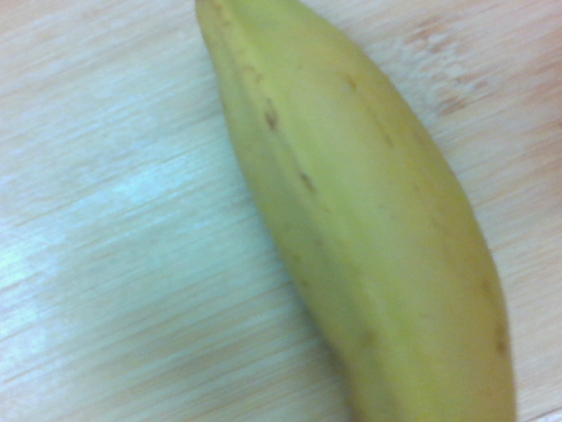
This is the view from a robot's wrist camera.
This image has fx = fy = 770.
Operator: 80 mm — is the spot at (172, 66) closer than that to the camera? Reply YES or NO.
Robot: NO
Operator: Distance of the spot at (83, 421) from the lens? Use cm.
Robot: I'd estimate 17.5 cm.
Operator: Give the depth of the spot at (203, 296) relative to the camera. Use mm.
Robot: 176 mm or so.
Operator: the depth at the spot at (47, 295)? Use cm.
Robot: Around 17.3 cm.
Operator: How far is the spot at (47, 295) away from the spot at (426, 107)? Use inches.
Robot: It comes to 3.8 in.
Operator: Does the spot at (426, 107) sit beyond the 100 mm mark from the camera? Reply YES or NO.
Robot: YES
